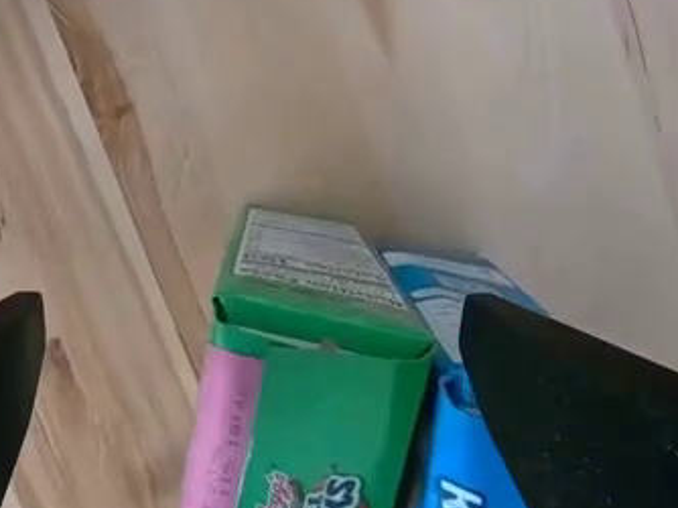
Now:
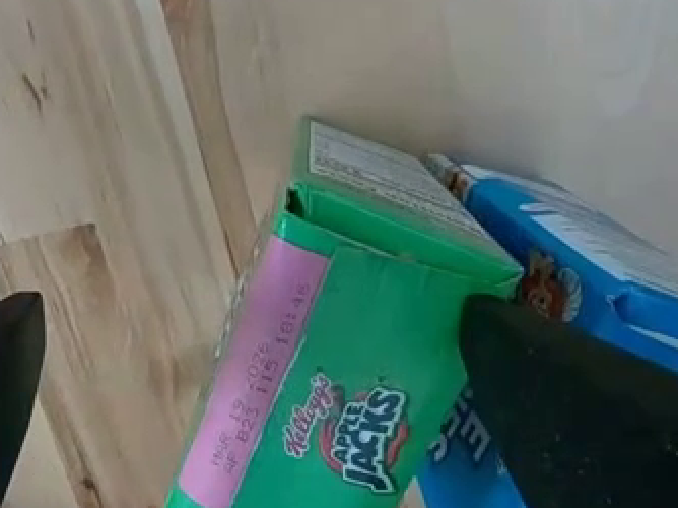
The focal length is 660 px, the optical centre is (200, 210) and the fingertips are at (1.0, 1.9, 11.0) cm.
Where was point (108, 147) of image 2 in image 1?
[64, 265]
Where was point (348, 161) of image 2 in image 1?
[277, 251]
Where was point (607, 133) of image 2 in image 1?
[534, 204]
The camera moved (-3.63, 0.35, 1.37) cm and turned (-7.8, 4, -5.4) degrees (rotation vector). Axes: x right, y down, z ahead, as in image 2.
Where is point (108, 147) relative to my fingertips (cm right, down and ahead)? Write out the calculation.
In image 1: (64, 265)
Lens distortion: small
Corrected for the turn = (64, 265) rotated by (7.8, -4, 5.4) degrees = (15, 160)
Disparity in x = 15 − 108 = -93 px
Pixels from centre = 15 − 200 = -185 px
Depth = (focal length × move right − pixels from centre × move ahead) ÷ disparity = (660 × (-3.63) − (-185) × 1.37) ÷ (-93) = (-2395.8 − (-253.45)) ÷ (-93) = -2142.35 ÷ (-93) = 23.0 cm
Right of the camera = (x − centre x) × depth ÷ focal length = (108 − 200) × 23.0 ÷ 660 = -3.2 cm
Down from the camera = (y − centre y) × depth ÷ focal length = (147 − 210) × 23.0 ÷ 660 = -2.2 cm
From the fingertips = (right, down, depth) − fingertips = (-3.2, -2.2, 23.0) − (1.0, 1.9, 11.0) = (-4.2, -4.1, 12.0) cm
Between the fingers? no
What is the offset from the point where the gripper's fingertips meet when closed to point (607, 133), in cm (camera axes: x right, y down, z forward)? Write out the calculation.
In image 1: (534, 204)
Lens distortion: small
Corrected for the turn = (534, 204) rotated by (7.8, -4, 5.4) degrees = (483, 144)
Disparity in x = 483 − 607 = -124 px
Pixels from centre = 483 − 200 = 283 px
Depth = (focal length × move right − pixels from centre × move ahead) ÷ disparity = (660 × (-3.63) − 283 × 1.37) ÷ (-124) = (-2395.8 − 387.71) ÷ (-124) = -2783.51 ÷ (-124) = 22.4 cm
Right of the camera = (x − centre x) × depth ÷ focal length = (607 − 200) × 22.4 ÷ 660 = 13.8 cm
Down from the camera = (y − centre y) × depth ÷ focal length = (133 − 210) × 22.4 ÷ 660 = -2.6 cm
From the fingertips = (right, down, depth) − fingertips = (13.8, -2.6, 22.4) − (1.0, 1.9, 11.0) = (12.8, -4.5, 11.4) cm
Between the fingers? no
